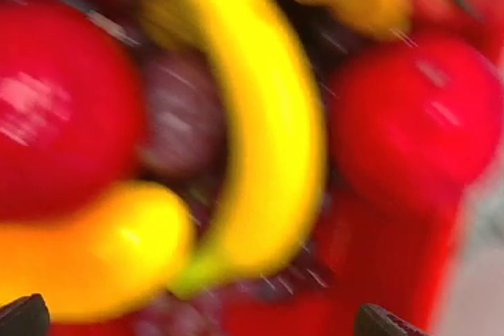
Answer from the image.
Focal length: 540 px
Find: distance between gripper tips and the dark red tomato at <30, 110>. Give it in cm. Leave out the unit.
7.6
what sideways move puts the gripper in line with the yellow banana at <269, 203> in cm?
right: 2.5
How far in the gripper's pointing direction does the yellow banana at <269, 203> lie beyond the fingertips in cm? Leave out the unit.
7.3
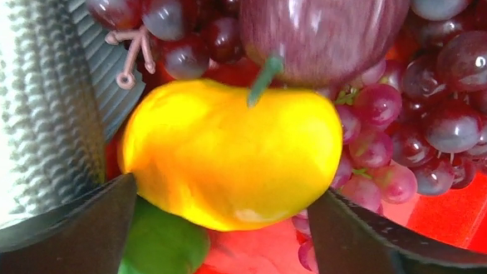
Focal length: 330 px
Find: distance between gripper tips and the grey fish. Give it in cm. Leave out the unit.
7.7
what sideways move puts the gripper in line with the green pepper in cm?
left: 2.7
